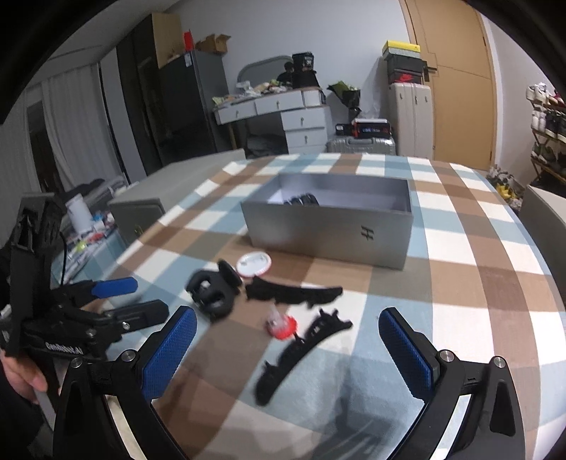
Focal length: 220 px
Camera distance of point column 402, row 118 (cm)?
119.7 cm
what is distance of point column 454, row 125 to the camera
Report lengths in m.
1.393 m
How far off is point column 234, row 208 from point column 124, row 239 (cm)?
60.4 cm
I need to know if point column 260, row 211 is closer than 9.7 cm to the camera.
no
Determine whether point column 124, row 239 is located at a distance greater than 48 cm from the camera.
yes
